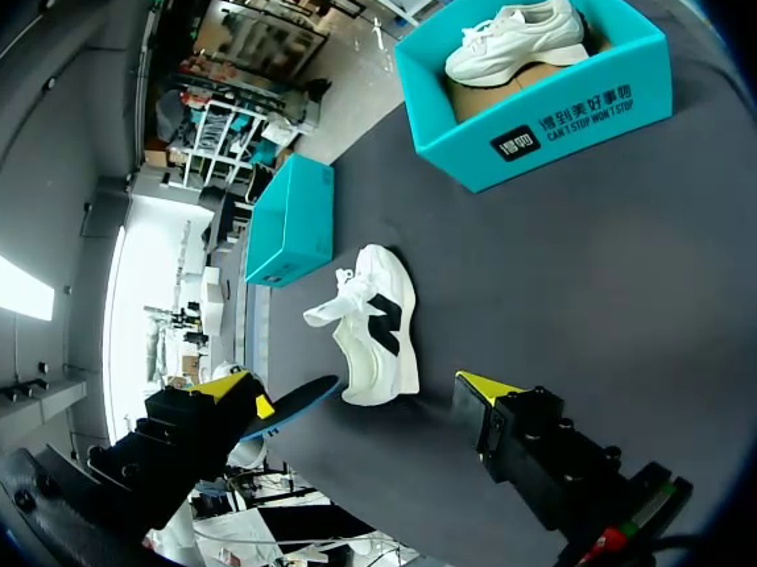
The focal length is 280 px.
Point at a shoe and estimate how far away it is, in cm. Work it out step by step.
Position in the image: (375, 303)
Endpoints: (344, 270), (401, 392)
Apparent size = sqrt((401 - 344)^2 + (392 - 270)^2) = 135 px
Real size: about 23.7 cm
Depth = focal length * real size / apparent size = 280 * 23.7 / 135 = 49.2 cm
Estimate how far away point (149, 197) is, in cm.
382.3
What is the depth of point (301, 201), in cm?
69.2
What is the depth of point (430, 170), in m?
0.477
